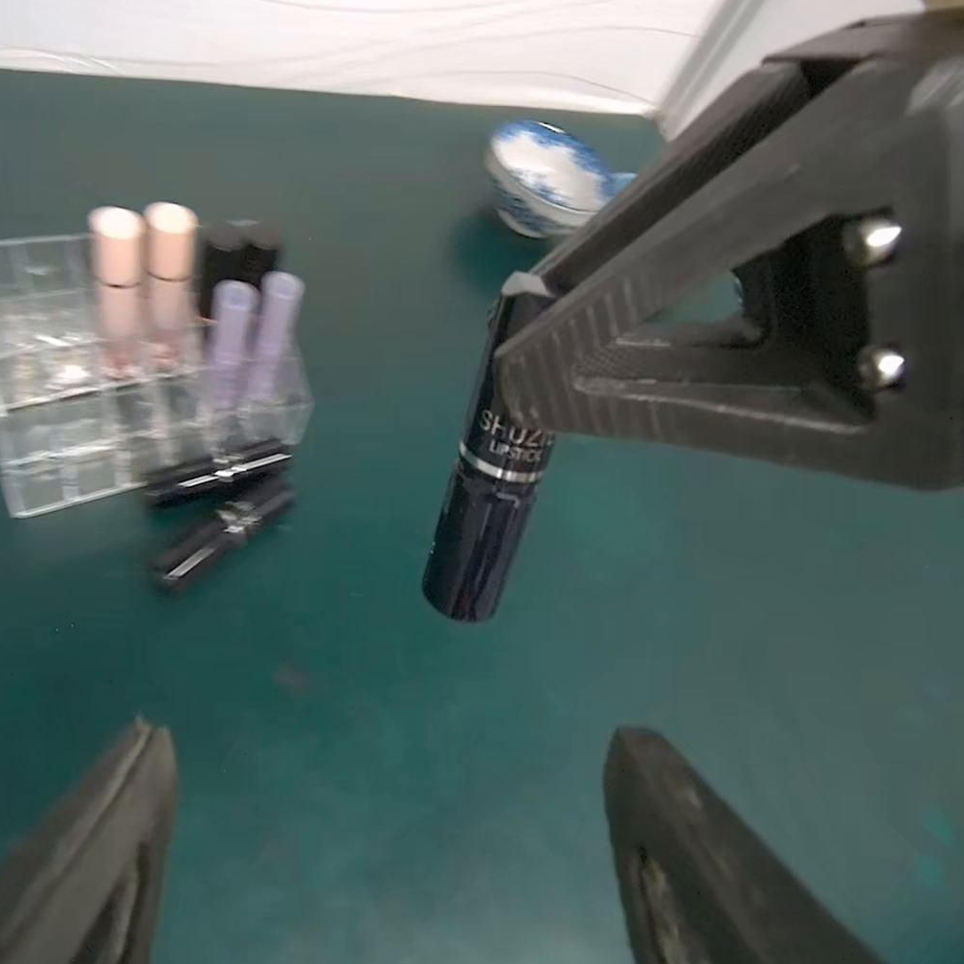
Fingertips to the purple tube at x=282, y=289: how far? About 24.8 centimeters straight-line.
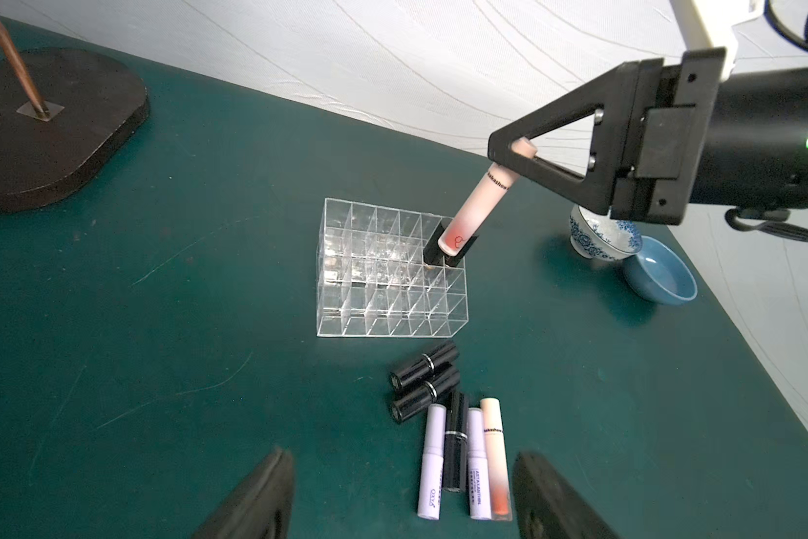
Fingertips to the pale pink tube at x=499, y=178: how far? About 16.7 centimeters straight-line.
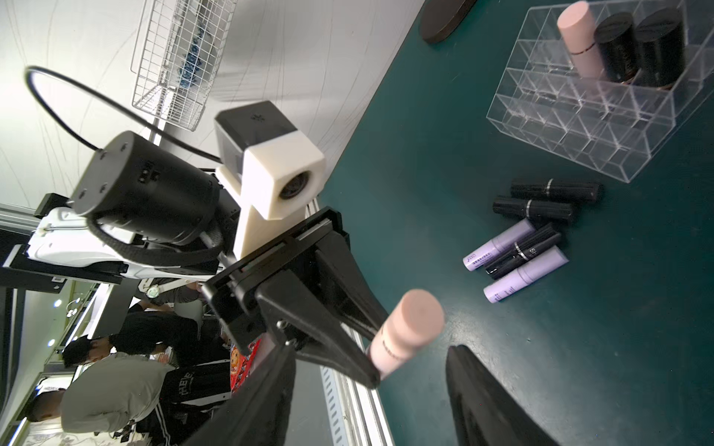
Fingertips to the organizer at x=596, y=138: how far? About 30.1 centimeters straight-line.
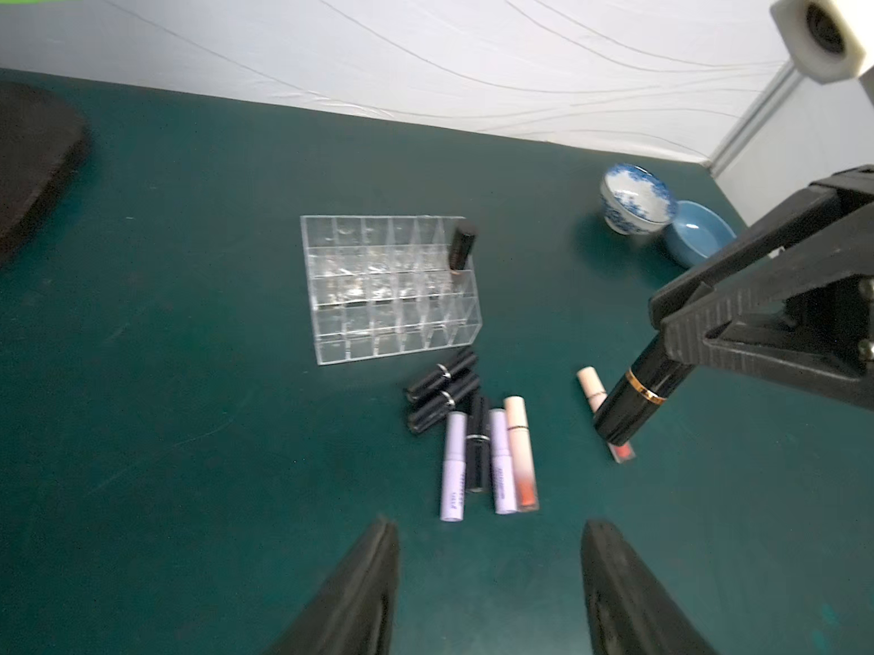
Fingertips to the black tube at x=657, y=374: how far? About 9.6 centimeters straight-line.
